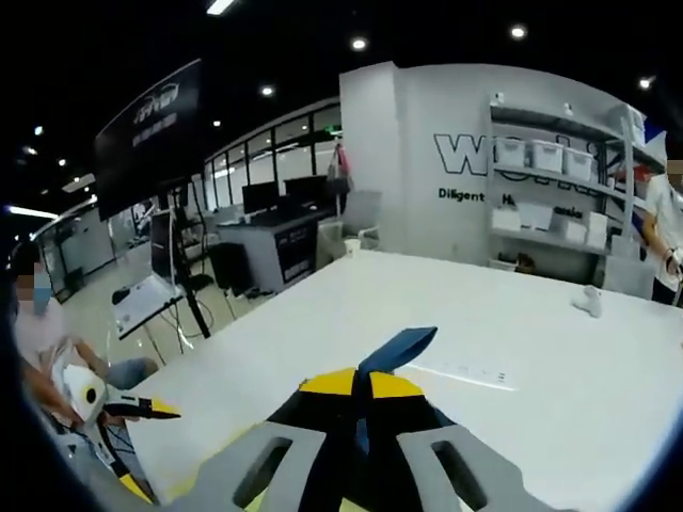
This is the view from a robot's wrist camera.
what is distance between the spot at 466,102 and the spot at 247,307
Answer in meters. A rough figure will do. Answer: 3.2 meters
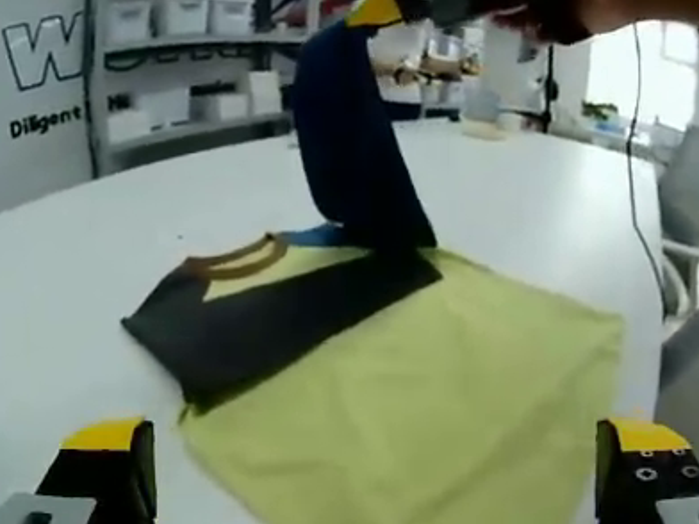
what is distance between the spot at 649,72 and the spot at 296,29
Answer in meters. A rough figure will do. Answer: 4.7 meters
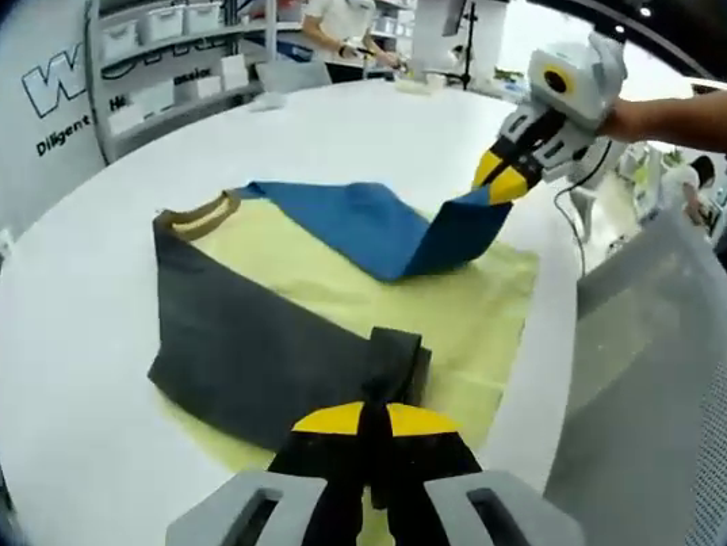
what is distance between the spot at 301,277 and the tan collar at pixel 202,214
Answer in meters. A rough figure will do. Answer: 0.2 meters
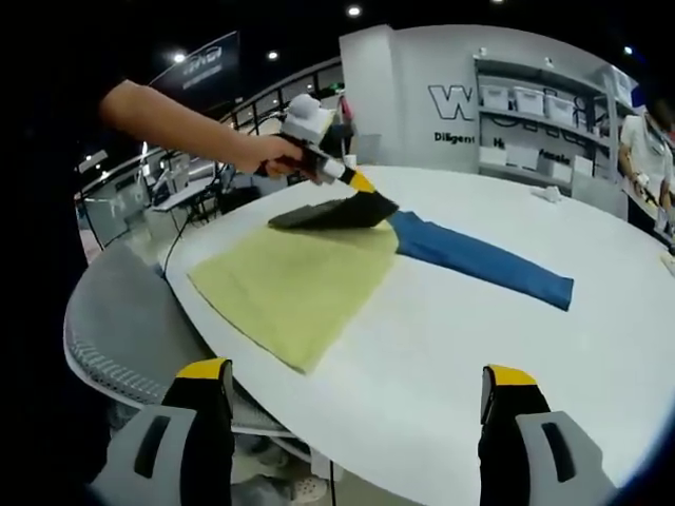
what is distance between the garment at pixel 316,269 and the blue sleeve at pixel 480,258
Answer in meters. A rough figure will do. Answer: 0.3 meters
